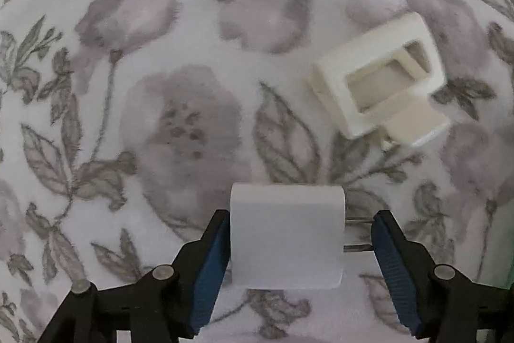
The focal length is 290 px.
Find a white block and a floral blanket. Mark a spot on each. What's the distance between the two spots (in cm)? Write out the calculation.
White block: pixel (287, 231), depth ≈ 10.3 cm
Floral blanket: pixel (126, 25), depth ≈ 12.7 cm
Gap in the image plane ≈ 12.9 cm
Depth gap = 12.7 - 10.3 = 2.4 cm
Distance = √(gap in the image plane² + depth gap²) = √(12.9² + 2.4²) = 13.1 cm
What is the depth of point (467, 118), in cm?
13.4
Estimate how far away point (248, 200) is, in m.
0.104
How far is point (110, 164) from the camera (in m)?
0.122
